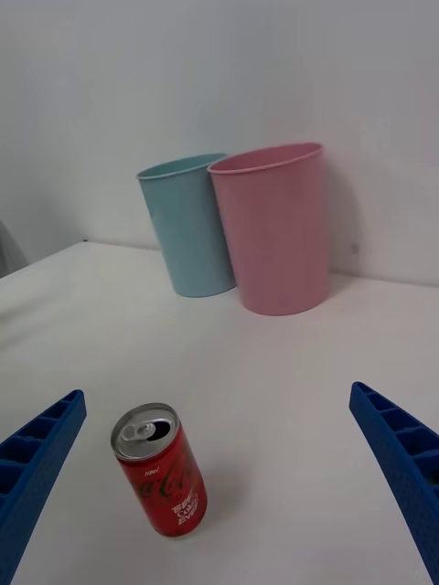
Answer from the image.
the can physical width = 5.2 centimeters
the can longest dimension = 11.1 centimeters
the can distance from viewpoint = 25.2 centimeters
